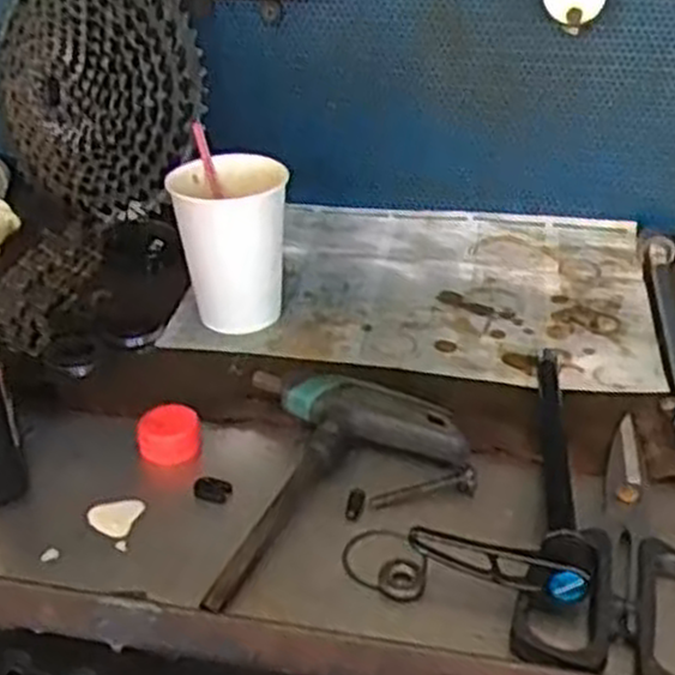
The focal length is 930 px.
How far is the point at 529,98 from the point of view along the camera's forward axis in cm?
66.3

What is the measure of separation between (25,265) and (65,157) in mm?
94

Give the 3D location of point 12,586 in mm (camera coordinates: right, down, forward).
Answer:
(-134, 103, 384)

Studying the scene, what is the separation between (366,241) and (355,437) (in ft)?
0.828

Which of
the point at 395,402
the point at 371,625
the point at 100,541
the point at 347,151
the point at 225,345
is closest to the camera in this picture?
the point at 371,625

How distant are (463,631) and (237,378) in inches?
7.98

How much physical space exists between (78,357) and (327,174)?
259 mm

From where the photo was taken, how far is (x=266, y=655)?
0.356 meters

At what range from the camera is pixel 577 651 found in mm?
363

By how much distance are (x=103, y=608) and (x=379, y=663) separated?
0.359 ft

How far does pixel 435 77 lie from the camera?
666 millimetres

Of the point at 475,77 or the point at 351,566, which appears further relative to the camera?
the point at 475,77

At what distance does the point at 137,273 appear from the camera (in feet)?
2.055

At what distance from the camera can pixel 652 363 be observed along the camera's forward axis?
1.788 feet

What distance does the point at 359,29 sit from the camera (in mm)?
641

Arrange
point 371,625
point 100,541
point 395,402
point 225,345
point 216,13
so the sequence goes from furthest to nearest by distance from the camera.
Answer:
point 216,13, point 225,345, point 395,402, point 100,541, point 371,625

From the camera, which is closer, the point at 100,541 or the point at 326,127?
the point at 100,541

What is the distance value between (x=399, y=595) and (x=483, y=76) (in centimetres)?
40.5

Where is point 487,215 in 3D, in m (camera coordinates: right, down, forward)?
(0.114, -0.093, 0.706)

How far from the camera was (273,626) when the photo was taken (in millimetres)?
354

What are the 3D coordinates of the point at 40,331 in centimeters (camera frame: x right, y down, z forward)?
(-18.3, -0.4, 57.0)

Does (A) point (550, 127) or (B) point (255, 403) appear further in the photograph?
(A) point (550, 127)

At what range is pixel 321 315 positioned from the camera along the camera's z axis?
0.586m
